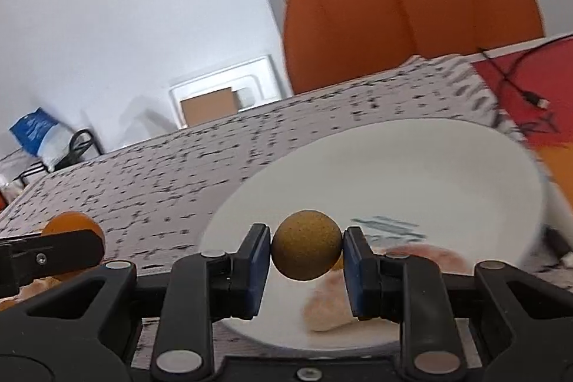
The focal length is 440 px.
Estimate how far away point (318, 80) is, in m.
0.720
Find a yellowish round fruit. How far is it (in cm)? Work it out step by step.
Location: (308, 239)
Edge pixels: (304, 280), (308, 210)
Apparent size = √((308 − 304)² + (280 − 210)²) = 70 px
True size ≈ 2.1 cm
Depth = focal length × true size / apparent size = 440 × 2.1 / 70 = 13.2 cm
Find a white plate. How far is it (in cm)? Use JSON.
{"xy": [445, 183], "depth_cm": 27.6}
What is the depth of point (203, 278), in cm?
8.4
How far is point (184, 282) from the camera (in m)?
0.081
